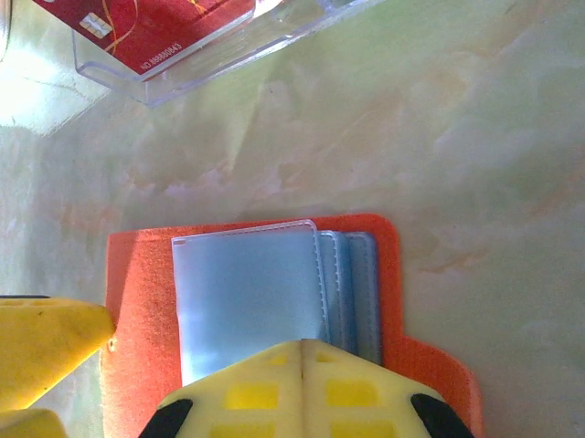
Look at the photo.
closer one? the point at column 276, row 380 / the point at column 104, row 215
The point at column 276, row 380

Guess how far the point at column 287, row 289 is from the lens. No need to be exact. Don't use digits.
Ninety-nine millimetres

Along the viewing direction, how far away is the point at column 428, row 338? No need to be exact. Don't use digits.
Eighty-three millimetres

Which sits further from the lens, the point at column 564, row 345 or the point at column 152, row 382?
The point at column 152, row 382

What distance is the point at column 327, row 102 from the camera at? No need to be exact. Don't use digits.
One hundred two millimetres

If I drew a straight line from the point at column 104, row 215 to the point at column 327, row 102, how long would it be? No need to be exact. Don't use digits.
One hundred forty-two millimetres

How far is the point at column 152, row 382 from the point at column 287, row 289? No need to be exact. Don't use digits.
Ninety-two millimetres

